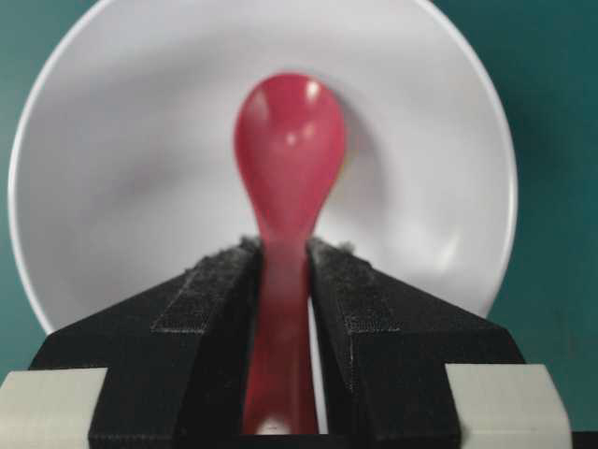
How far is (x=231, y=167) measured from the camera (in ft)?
0.774

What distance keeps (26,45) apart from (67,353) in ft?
0.700

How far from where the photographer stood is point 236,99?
23.0cm

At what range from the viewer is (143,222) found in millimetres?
226

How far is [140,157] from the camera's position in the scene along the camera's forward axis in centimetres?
22.3

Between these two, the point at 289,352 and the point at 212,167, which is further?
the point at 212,167

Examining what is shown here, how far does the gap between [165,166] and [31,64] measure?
0.272ft

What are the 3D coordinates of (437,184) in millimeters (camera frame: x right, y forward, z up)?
(51, 218, 17)

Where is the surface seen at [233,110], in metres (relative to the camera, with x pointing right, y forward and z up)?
(-0.024, 0.232, 0.047)

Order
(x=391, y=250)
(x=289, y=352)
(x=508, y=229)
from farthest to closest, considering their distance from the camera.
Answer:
(x=391, y=250) > (x=508, y=229) > (x=289, y=352)

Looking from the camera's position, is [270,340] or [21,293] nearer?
[270,340]

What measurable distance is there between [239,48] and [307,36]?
0.081 ft

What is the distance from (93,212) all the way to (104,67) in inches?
1.94

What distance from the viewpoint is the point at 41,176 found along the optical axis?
0.640 feet

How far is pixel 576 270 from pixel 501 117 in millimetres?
93

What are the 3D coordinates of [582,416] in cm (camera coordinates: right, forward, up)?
(11.6, 24.4, -7.4)

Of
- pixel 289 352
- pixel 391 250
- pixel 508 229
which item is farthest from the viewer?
pixel 391 250

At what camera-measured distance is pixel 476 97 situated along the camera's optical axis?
19.1 centimetres

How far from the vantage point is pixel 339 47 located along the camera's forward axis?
0.691 feet

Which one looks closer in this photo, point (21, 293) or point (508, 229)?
point (508, 229)

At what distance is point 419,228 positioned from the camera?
222 millimetres

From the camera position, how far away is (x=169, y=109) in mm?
224

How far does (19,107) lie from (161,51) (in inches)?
3.42
